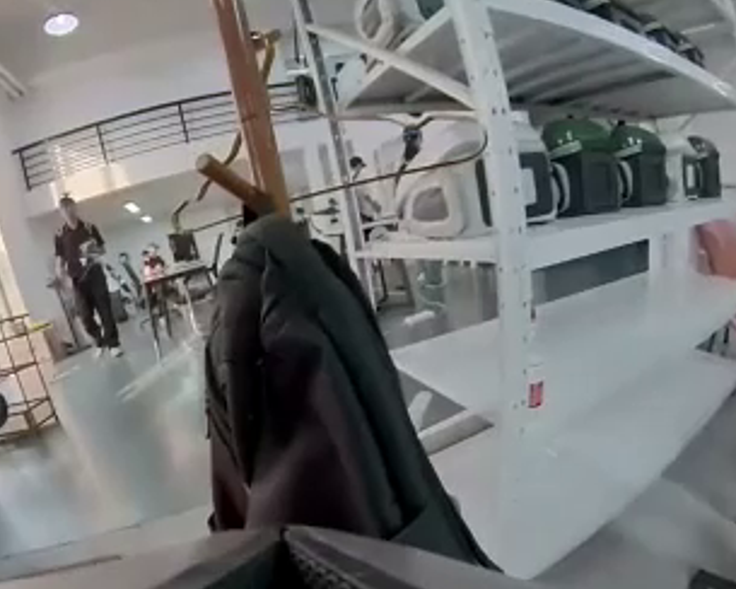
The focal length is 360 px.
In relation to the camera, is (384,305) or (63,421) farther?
(384,305)

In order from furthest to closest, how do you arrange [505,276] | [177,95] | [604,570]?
[177,95]
[604,570]
[505,276]

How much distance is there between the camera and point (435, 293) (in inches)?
136.26

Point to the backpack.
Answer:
(295, 385)

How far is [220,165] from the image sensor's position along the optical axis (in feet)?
0.942

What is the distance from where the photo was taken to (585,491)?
1.038 m

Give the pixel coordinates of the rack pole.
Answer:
(223,3)

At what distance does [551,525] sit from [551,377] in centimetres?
46.8

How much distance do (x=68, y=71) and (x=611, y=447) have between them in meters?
7.900

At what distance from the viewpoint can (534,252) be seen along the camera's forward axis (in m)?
0.605

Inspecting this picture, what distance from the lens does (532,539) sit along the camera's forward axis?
0.891m

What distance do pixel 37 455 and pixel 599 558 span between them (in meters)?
2.784

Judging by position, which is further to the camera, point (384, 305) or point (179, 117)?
point (179, 117)

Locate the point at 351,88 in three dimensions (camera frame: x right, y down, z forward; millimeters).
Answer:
(-29, -553, 942)

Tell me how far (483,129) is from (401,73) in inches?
15.69

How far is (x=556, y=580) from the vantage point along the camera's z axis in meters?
0.862

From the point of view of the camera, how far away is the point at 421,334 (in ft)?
8.098

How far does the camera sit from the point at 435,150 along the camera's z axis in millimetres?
790

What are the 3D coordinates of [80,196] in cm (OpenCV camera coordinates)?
(-461.4, -182.4, 487.5)
